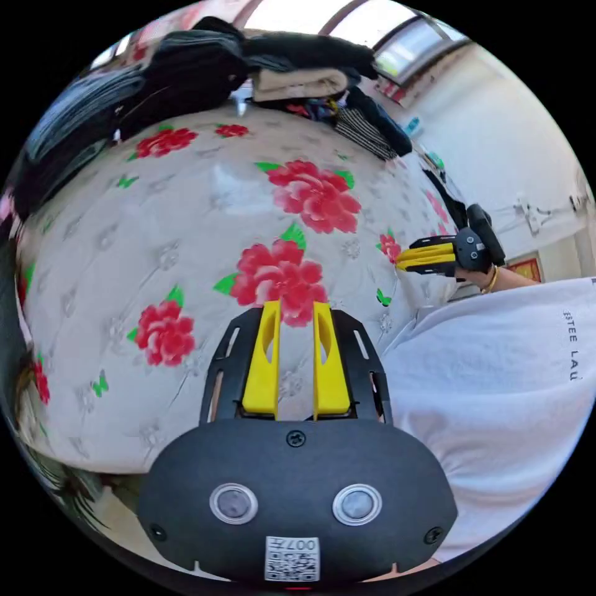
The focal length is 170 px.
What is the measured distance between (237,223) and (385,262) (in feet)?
0.969

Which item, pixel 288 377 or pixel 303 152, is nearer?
pixel 288 377

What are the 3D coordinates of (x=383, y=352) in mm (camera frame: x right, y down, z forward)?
(148, 91, 285)

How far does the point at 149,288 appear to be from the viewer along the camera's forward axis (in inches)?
7.07

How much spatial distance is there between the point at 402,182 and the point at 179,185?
2.383 feet

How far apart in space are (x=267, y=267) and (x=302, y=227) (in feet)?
0.322

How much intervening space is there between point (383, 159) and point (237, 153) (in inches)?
23.23

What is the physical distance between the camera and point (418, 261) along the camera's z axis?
0.294 meters

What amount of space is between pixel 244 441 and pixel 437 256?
37.9 cm

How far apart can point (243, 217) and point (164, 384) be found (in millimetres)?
261

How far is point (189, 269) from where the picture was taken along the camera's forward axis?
205 millimetres

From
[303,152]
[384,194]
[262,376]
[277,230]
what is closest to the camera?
[262,376]

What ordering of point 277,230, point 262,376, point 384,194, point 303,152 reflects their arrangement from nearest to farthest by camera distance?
point 262,376, point 277,230, point 303,152, point 384,194

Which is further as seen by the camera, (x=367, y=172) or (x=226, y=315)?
(x=367, y=172)

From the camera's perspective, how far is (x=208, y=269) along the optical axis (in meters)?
0.214

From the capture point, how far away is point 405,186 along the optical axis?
1.706 feet

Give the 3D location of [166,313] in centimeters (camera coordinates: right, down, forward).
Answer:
(-17.1, 1.4, 18.4)

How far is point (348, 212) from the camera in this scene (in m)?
0.333

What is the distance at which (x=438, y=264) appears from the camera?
0.261 meters

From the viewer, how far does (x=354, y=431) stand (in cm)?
4.7

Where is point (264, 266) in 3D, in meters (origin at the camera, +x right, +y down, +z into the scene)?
(-0.053, -0.051, 0.244)

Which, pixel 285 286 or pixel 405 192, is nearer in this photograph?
pixel 285 286

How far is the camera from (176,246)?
7.96 inches
